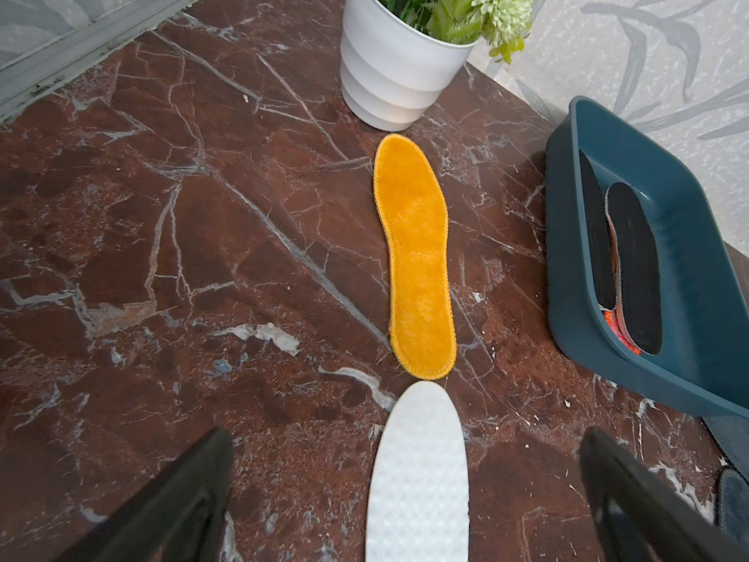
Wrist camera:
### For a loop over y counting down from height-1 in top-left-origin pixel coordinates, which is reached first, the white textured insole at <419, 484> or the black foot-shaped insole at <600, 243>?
The white textured insole

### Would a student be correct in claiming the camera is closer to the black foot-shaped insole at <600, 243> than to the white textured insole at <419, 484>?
No

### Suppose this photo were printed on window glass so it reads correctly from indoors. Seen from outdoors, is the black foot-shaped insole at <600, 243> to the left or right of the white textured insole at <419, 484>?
Left

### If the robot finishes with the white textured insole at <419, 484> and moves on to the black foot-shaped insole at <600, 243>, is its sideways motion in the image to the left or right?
Right

